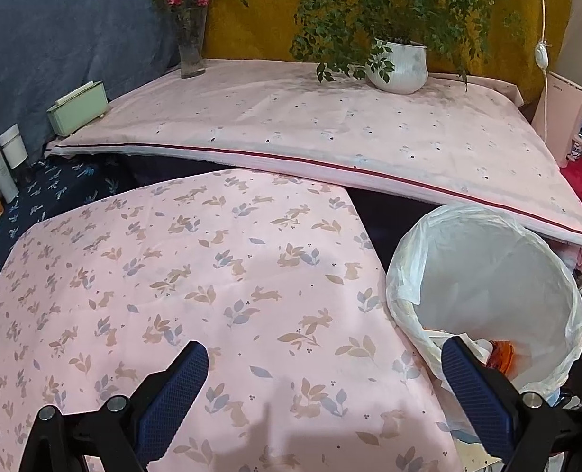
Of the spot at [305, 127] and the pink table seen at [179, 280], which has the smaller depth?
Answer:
pink table seen at [179, 280]
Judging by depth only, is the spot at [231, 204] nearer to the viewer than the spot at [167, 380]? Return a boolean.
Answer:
false
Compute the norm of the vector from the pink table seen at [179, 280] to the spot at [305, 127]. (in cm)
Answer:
32.5
